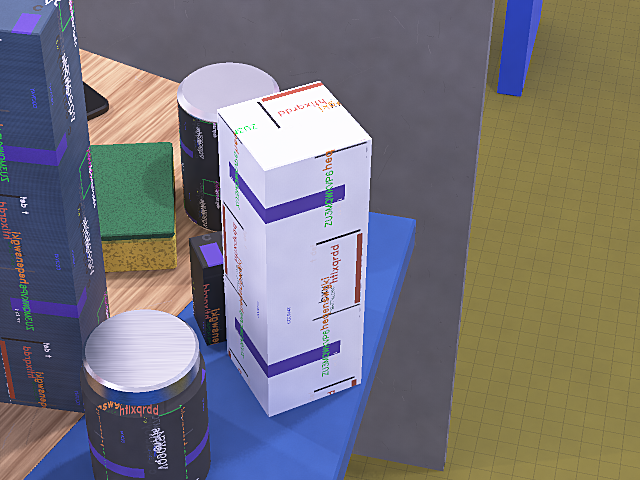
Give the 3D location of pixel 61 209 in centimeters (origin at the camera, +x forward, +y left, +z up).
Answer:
(80.9, 14.8, 1.7)

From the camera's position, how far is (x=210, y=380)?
3.105 feet

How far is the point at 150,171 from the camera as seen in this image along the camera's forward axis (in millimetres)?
1058

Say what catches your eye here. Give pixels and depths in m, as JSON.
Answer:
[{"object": "box", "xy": [294, 243], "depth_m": 0.835}, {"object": "sponge", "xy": [136, 205], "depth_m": 1.027}]

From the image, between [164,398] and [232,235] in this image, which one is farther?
[232,235]

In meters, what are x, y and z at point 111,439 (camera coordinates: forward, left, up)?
(0.821, 0.121, -0.116)

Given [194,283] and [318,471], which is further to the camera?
[194,283]

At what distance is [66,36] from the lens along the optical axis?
77.7 cm

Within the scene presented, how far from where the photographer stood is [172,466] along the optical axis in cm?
83.7

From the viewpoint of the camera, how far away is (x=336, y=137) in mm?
812

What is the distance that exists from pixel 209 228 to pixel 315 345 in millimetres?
191

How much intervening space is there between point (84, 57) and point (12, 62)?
500 mm

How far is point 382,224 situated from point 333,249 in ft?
0.731

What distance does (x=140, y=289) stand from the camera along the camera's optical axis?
3.324 ft

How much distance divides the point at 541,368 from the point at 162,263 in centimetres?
96.2

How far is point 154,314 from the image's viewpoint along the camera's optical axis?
0.839 metres

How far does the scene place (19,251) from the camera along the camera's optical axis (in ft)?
2.741

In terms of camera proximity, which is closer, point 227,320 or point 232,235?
point 232,235
